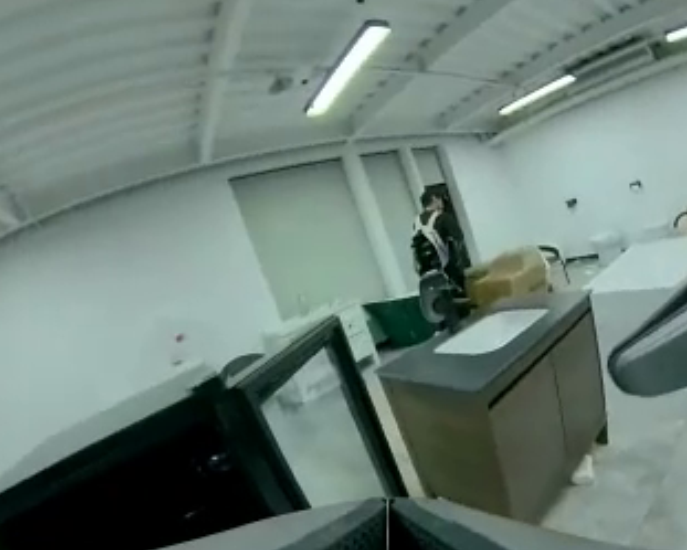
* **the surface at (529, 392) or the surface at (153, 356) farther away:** surface at (153, 356)
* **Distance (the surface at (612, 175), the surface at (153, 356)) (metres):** 6.37
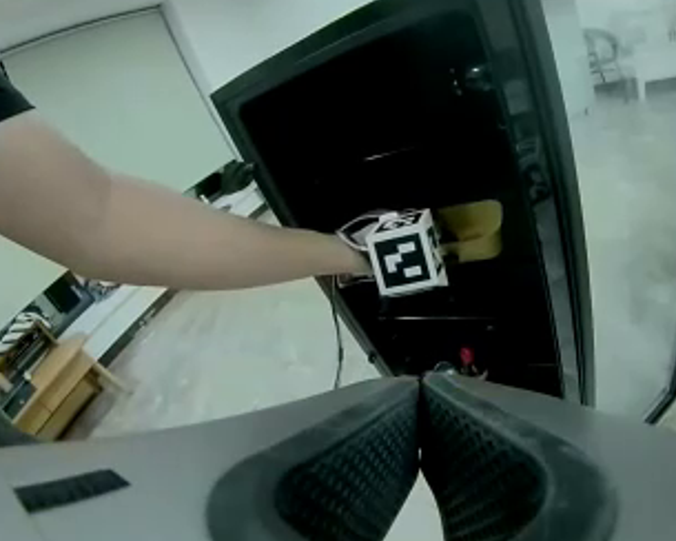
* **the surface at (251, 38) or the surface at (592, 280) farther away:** surface at (251, 38)
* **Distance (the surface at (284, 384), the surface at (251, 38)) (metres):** 3.83
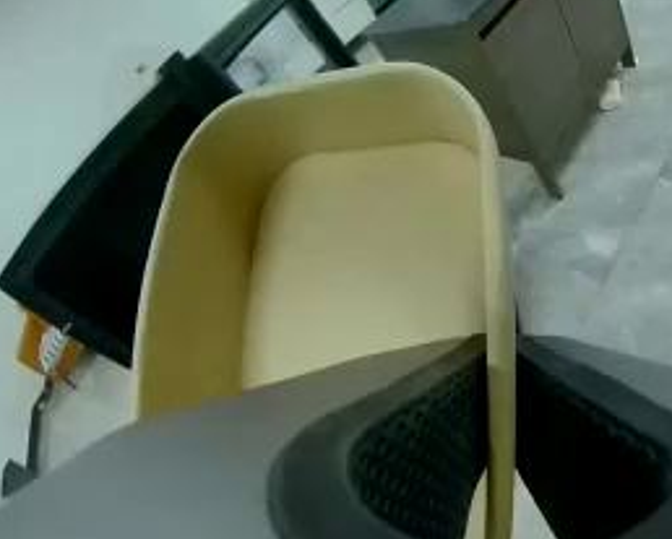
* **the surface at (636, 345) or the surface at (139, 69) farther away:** surface at (139, 69)
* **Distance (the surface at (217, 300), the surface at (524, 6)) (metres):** 1.07
